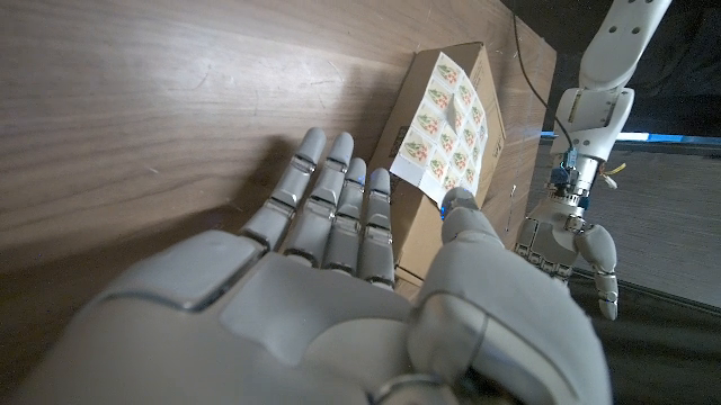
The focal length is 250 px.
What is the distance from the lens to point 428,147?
7.67 inches

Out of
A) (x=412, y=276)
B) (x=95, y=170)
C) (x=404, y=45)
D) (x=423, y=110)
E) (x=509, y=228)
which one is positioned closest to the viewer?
(x=95, y=170)

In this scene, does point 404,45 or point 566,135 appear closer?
point 404,45

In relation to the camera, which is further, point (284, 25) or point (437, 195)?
point (437, 195)

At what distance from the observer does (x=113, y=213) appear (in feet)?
0.395

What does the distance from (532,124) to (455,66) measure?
2.269 ft

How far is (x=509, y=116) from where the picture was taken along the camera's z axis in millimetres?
549

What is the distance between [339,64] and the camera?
0.198 meters

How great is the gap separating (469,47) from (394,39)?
0.223 ft

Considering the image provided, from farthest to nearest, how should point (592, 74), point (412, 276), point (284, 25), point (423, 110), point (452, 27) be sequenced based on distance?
point (592, 74), point (452, 27), point (412, 276), point (423, 110), point (284, 25)

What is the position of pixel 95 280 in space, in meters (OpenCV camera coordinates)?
(-0.130, 0.031, 0.121)

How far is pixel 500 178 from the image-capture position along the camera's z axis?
61.1 centimetres

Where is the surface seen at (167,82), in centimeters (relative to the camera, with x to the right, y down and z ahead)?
(-9.9, -5.9, 12.5)

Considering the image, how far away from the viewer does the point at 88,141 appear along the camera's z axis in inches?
4.32

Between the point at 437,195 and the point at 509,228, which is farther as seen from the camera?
the point at 509,228

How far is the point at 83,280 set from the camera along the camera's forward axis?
11.8 cm

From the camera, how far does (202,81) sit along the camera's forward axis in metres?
0.135

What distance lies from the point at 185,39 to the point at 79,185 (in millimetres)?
80

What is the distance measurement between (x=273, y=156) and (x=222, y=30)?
6.9 centimetres

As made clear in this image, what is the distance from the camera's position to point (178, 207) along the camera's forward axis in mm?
139

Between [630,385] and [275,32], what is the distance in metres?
1.008

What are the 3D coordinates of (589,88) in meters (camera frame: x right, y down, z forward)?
(0.396, -0.201, 0.441)
